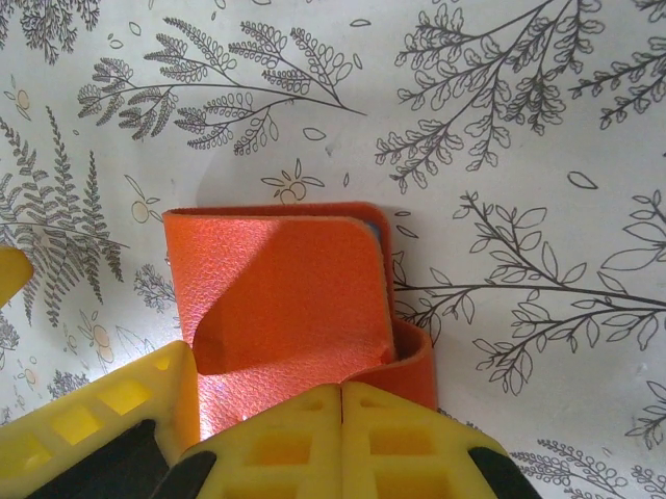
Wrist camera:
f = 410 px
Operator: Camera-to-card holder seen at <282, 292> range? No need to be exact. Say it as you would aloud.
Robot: one hundred five millimetres
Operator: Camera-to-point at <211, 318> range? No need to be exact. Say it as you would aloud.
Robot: one hundred nineteen millimetres
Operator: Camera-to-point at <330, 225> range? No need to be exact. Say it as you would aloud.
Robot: ninety-four millimetres
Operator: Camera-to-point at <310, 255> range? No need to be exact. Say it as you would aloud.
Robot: ninety-eight millimetres
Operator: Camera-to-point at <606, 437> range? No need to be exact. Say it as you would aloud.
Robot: eighty-eight millimetres
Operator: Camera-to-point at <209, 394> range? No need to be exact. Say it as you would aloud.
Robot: one hundred twenty-nine millimetres
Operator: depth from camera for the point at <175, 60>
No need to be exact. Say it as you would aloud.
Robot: one hundred nineteen millimetres
